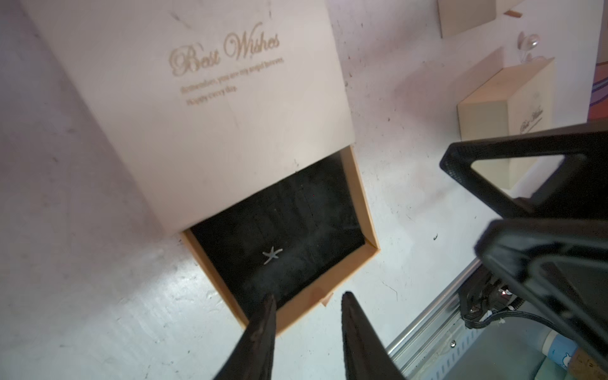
### What is the true 3D distance from the surface at column 376, row 262 to the surface at column 360, row 18? (Unit: m)
0.170 m

### Given 0.5 m, is the surface at column 376, row 262 nearer the camera than that? Yes or no?
yes

### The surface at column 542, row 252 and the surface at column 360, row 18: which one is nearer to the camera?
the surface at column 542, row 252

### camera to the surface at column 424, row 368 distance pls
(Unit: m)
0.257 m

### From the camera, how far is the surface at column 228, row 89? (Unit: m)
0.078 m

